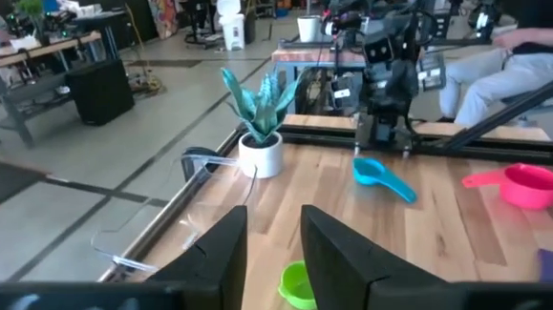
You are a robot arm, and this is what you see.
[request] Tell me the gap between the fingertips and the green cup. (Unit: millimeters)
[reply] 359 millimetres
